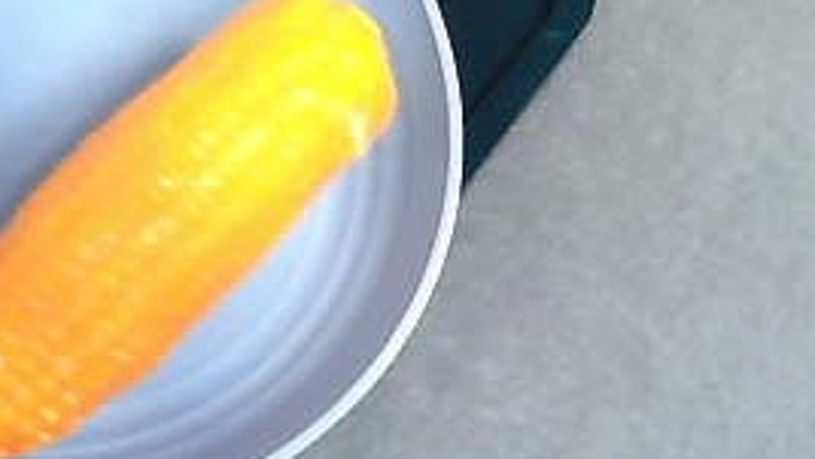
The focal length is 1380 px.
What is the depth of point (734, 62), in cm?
41.4
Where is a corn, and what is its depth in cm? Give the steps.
Pixel: (171, 202)
Edge pixels: (70, 153), (216, 303)
Apparent size = √((216 − 70)² + (303 − 153)²) = 209 px
Actual size ≈ 4.7 cm
Distance from the camera = focal length × actual size ÷ apparent size = 1380 × 4.7 ÷ 209 = 31.0 cm
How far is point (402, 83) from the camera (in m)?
0.35
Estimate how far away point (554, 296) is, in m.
0.38
